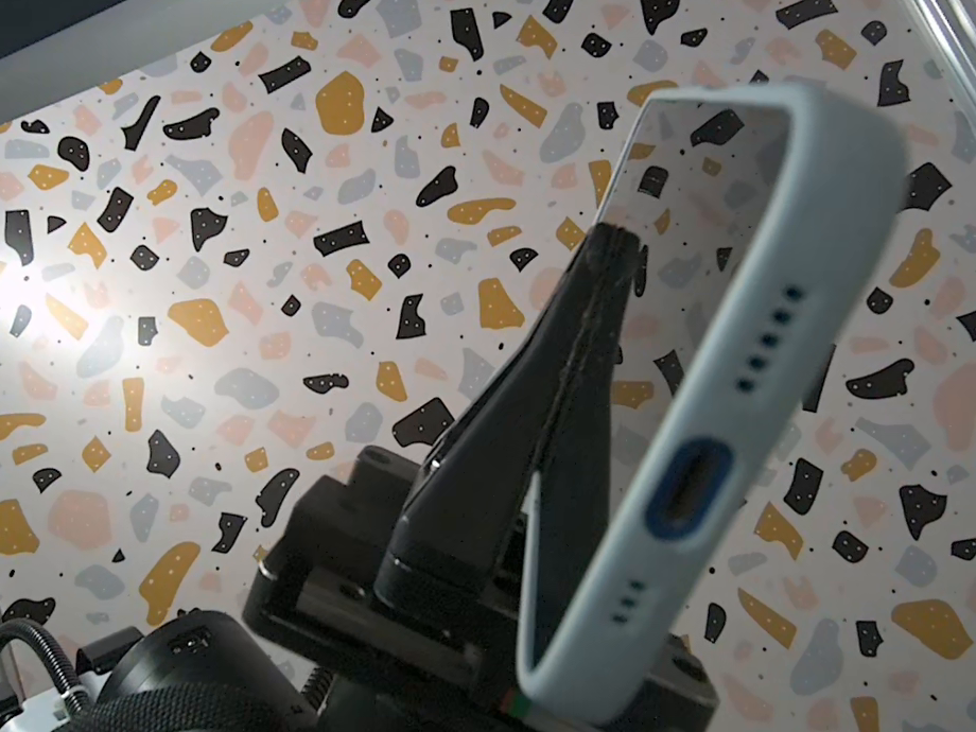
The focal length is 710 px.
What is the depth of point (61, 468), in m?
0.682
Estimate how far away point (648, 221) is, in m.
0.153
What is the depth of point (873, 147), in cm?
6.2
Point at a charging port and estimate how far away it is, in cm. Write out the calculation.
Pixel: (704, 459)
Endpoints: (661, 539), (713, 439)
Size in pixels = sqrt((713 - 661)**2 + (539 - 439)**2) = 113 px
True size ~ 1.1 cm
Depth = focal length * true size / size in pixels = 710 * 1.1 / 113 = 6.9 cm
